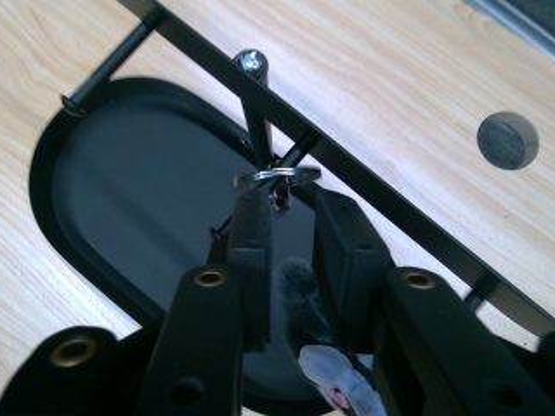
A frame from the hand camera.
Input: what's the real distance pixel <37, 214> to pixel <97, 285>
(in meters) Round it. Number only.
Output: 0.08
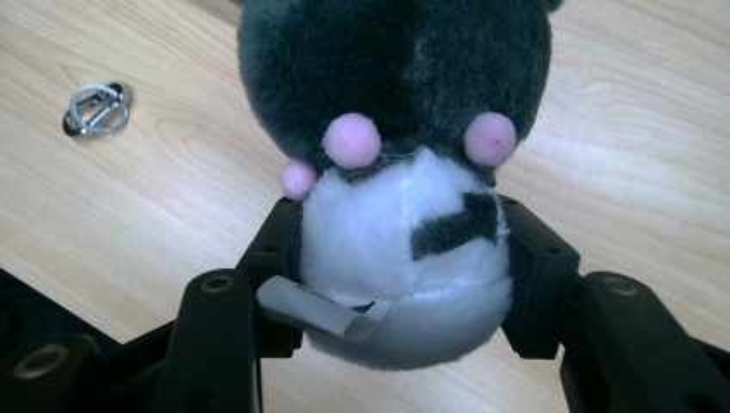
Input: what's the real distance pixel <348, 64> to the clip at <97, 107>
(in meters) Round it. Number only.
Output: 0.25
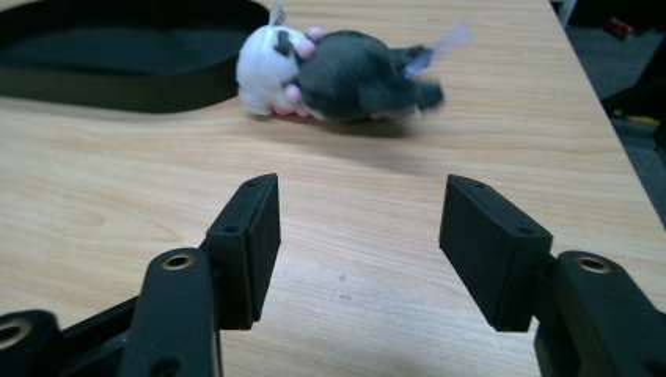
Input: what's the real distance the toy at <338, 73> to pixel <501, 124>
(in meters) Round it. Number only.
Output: 0.11
